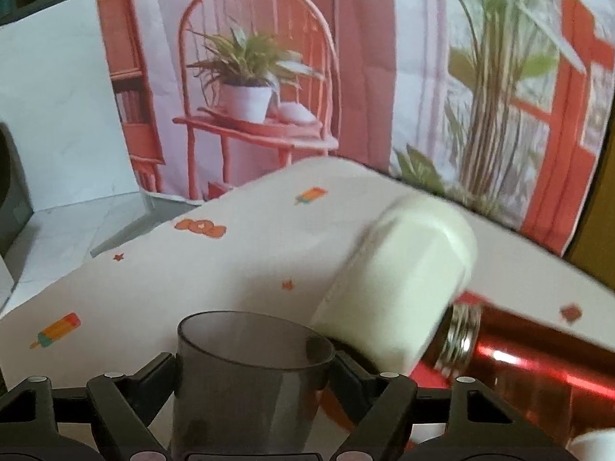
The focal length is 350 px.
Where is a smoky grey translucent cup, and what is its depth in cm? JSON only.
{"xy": [250, 384], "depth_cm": 10.9}
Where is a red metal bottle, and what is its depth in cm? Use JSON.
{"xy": [550, 370], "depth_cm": 15.5}
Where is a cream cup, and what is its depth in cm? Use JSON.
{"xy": [405, 285], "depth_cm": 19.5}
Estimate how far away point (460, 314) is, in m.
0.197
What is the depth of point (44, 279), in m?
1.137
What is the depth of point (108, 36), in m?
0.776
